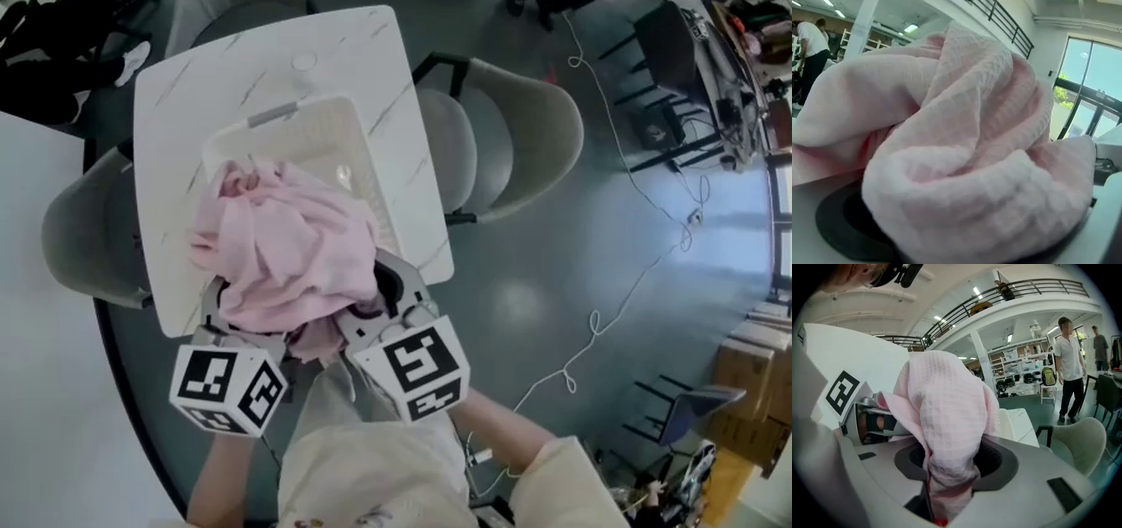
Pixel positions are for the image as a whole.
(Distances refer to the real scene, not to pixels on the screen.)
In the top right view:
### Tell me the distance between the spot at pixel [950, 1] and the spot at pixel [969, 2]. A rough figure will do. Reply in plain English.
From the spot at pixel [950, 1] to the spot at pixel [969, 2] it is 75 centimetres.

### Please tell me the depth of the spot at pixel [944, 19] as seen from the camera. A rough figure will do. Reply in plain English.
Relative to the camera, the spot at pixel [944, 19] sits at a depth of 219 centimetres.

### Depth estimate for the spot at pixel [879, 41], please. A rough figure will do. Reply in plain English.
Along the camera's viewing axis, the spot at pixel [879, 41] is 479 centimetres out.

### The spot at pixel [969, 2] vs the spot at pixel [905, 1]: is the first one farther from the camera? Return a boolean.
True

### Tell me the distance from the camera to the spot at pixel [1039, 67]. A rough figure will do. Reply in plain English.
The camera is separated from the spot at pixel [1039, 67] by 409 centimetres.

